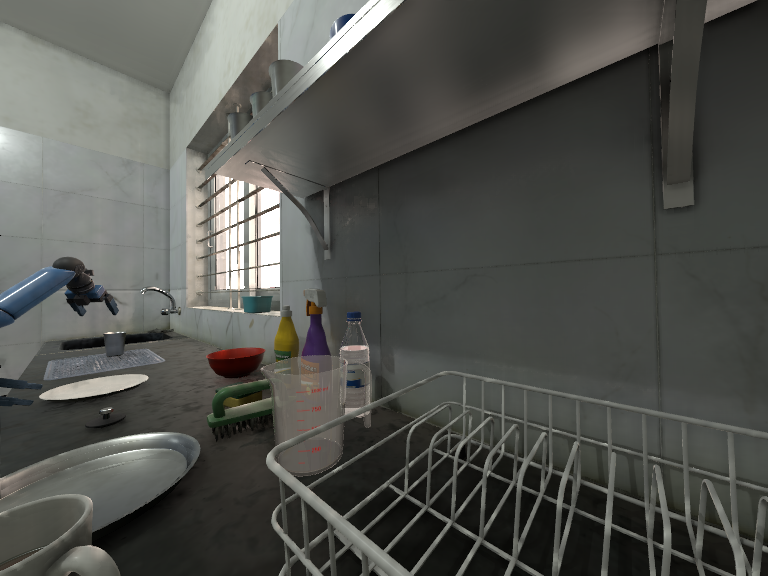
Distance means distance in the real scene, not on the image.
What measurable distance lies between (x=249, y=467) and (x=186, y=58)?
243.6 centimetres

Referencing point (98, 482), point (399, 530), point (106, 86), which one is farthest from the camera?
point (106, 86)

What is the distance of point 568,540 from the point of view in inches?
11.07

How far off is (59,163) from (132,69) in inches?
31.01

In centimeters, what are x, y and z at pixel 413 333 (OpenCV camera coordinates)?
(6.1, 9.4, 56.2)

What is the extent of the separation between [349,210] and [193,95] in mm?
1709

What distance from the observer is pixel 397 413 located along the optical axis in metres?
0.582

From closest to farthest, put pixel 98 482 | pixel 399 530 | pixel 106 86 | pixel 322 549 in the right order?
pixel 322 549 < pixel 399 530 < pixel 98 482 < pixel 106 86

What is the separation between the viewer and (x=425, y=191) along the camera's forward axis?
544 millimetres

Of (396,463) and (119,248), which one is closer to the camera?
(396,463)

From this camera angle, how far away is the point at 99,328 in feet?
5.778

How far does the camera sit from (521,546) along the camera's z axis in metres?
0.251

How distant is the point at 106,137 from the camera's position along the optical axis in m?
1.805

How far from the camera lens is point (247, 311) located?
1.097 metres

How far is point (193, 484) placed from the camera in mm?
372

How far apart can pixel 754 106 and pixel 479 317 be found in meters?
0.372

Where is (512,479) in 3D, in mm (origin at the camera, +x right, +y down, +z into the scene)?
(175, 261, 373)

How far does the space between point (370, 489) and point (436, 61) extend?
55.6 centimetres

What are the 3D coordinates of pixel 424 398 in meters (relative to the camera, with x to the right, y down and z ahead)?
(0.081, 0.220, 0.544)

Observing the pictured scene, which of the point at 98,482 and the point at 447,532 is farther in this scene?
the point at 98,482

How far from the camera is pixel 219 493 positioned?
0.355 m

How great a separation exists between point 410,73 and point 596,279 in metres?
0.369

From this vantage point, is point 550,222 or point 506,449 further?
point 506,449
